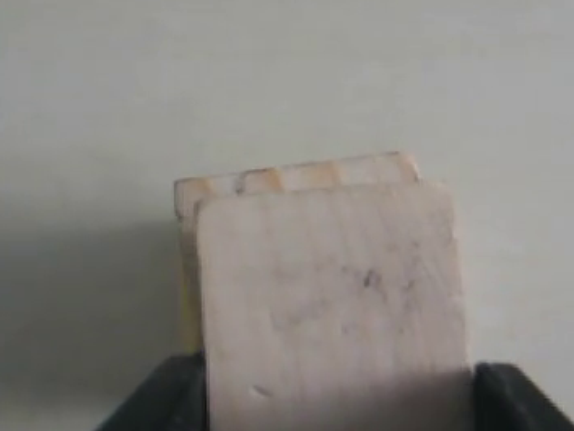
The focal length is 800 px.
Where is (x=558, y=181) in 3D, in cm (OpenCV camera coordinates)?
(12.3, -1.5, 35.5)

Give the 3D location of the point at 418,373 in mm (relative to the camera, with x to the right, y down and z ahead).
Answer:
(19, 23, 116)

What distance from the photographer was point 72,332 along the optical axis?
0.342 meters

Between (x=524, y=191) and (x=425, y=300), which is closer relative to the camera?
(x=425, y=300)

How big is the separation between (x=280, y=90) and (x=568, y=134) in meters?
0.133

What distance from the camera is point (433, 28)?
36.6 cm

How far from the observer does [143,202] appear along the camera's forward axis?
1.151 ft

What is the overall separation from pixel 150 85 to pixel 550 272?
0.196m

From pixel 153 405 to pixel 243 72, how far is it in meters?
0.276

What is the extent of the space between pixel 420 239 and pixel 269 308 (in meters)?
0.025

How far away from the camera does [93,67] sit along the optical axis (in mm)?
360

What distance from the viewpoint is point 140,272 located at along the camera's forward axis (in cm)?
34.6

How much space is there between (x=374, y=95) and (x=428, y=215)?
0.809 ft

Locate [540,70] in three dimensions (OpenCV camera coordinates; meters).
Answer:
(0.117, -0.067, 0.363)

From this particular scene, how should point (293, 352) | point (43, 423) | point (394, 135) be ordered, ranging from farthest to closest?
point (394, 135), point (43, 423), point (293, 352)

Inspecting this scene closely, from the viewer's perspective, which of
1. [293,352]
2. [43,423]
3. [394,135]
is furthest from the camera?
[394,135]

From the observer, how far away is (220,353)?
0.383 feet

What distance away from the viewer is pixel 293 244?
119 mm

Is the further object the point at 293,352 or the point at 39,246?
the point at 39,246

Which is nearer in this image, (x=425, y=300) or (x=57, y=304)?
(x=425, y=300)

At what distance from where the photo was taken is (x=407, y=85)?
1.185 feet

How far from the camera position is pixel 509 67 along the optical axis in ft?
1.191

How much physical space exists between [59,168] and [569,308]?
0.230 m
